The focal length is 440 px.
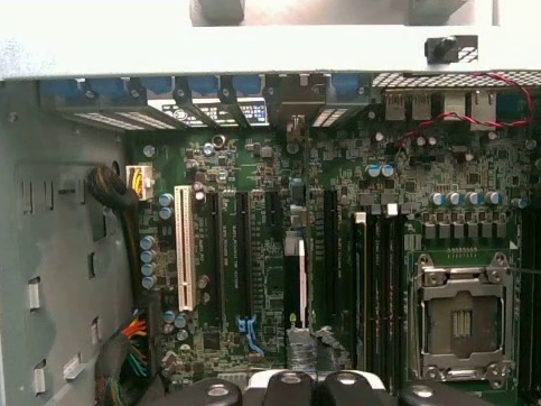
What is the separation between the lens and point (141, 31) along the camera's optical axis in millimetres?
158

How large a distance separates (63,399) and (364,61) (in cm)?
21.1

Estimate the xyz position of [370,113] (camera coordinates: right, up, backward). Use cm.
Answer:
(6.8, 6.0, -29.6)

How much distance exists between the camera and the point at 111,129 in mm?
288

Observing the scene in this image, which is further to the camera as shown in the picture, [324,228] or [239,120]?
[324,228]

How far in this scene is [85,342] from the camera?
247 millimetres

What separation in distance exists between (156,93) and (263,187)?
130 millimetres

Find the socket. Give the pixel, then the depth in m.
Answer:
(459, 320), 0.313 m

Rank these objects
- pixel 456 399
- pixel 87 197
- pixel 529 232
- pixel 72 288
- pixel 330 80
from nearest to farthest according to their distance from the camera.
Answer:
1. pixel 456 399
2. pixel 330 80
3. pixel 72 288
4. pixel 87 197
5. pixel 529 232

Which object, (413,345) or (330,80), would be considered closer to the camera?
(330,80)

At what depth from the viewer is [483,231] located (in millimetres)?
305

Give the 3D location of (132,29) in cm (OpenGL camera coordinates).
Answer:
(-4.9, 6.1, -15.8)

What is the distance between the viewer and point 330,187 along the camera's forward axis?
1.022 ft

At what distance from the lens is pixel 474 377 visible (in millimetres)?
314

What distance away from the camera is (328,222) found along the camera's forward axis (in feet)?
1.011

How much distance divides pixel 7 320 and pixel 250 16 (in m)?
0.246

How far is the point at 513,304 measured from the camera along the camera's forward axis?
1.026 feet

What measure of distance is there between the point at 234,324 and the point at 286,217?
8.6 cm

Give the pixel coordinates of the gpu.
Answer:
(302,287)
